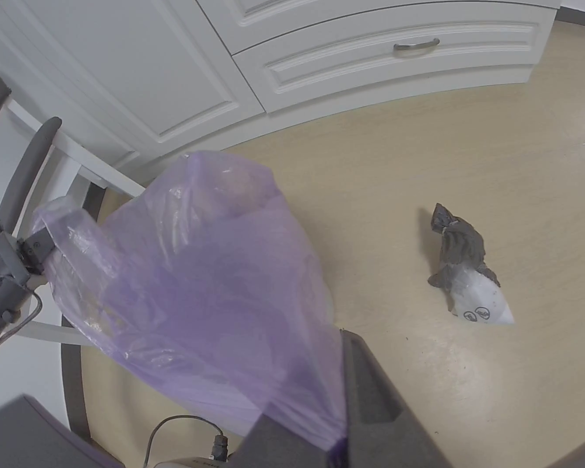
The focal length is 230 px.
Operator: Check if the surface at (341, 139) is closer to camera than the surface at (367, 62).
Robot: no
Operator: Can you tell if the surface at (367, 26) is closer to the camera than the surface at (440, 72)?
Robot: yes
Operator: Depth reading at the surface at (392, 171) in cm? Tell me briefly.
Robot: About 46.1 centimetres from the camera.
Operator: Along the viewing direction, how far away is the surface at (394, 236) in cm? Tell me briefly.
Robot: It's 41.7 centimetres away.
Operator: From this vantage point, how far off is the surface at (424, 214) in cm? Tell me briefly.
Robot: About 40.3 centimetres.
